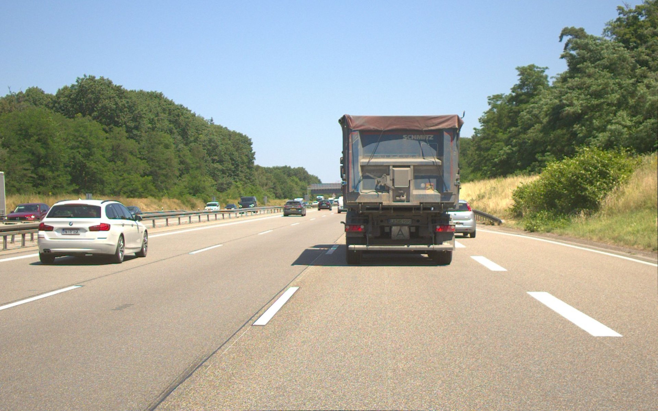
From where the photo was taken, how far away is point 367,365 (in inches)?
423

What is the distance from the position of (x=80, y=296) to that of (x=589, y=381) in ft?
34.4

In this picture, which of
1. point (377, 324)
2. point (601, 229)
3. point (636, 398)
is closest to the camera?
point (636, 398)

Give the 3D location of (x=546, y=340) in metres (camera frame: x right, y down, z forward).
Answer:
(2.39, 1.50, 12.74)

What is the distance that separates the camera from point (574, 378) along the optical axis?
1004 centimetres

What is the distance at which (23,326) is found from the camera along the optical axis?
14060 mm

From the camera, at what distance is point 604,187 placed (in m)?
48.6

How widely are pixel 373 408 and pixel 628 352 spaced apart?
3998 mm

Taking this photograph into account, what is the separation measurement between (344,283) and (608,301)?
17.6ft

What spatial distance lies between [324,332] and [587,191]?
4102 centimetres

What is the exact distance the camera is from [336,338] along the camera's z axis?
1290 centimetres

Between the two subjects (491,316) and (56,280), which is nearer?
(491,316)

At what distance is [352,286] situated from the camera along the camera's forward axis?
2015 centimetres

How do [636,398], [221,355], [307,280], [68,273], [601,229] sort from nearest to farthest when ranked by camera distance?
[636,398], [221,355], [307,280], [68,273], [601,229]

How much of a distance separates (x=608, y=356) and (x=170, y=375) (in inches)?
171

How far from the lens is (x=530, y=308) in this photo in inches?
642

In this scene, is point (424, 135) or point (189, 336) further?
point (424, 135)

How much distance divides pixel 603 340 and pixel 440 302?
4744 millimetres

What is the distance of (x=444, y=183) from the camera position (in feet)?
80.4

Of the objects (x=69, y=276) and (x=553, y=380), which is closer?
(x=553, y=380)

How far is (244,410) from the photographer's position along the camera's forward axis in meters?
8.59

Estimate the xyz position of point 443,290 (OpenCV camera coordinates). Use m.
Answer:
(1.93, 1.47, 19.48)

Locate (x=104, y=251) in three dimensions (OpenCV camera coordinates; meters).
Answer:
(-4.70, 1.06, 24.85)
